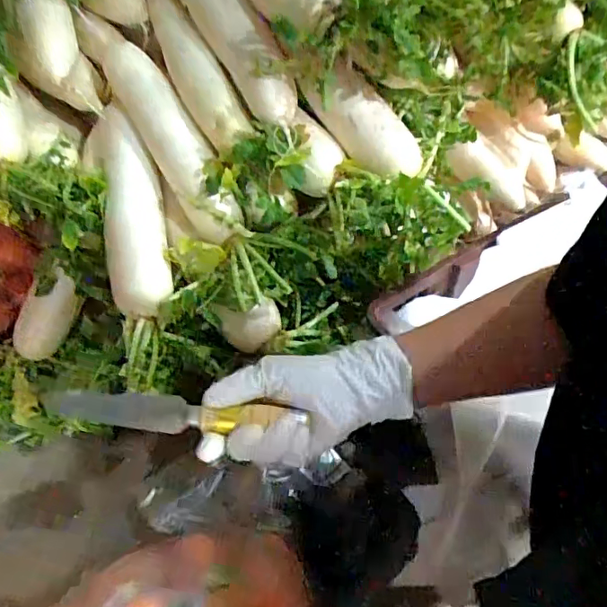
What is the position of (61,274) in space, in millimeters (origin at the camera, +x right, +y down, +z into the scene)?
(-304, -37, 654)

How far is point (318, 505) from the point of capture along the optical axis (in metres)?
0.498

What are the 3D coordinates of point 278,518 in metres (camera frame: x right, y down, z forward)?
(-0.023, 0.202, 0.490)

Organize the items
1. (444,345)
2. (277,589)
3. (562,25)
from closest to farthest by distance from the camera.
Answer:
1. (444,345)
2. (277,589)
3. (562,25)

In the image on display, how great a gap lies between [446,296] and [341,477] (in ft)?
0.902

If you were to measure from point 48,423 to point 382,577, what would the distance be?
1.602 ft

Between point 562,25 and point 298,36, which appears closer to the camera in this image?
point 298,36

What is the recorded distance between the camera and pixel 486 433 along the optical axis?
50.0 centimetres

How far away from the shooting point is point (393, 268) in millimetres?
641

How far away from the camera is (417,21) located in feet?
1.709

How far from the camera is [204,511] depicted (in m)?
0.641

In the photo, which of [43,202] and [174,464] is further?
[174,464]

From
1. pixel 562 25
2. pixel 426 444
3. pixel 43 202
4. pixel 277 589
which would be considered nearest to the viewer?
pixel 277 589

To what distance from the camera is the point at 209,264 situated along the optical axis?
22.97 inches

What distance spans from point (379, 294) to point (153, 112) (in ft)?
1.108

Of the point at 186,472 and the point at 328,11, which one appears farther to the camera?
the point at 186,472

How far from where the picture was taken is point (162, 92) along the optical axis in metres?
0.573

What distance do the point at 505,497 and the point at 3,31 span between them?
0.719 meters

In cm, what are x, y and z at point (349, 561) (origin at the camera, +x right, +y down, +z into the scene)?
(4.2, 23.5, 47.4)

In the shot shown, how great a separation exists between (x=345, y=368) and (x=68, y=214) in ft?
1.156

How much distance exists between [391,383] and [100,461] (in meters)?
0.456

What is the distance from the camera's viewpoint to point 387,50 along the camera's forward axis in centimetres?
50.7

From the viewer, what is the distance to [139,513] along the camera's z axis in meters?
0.639
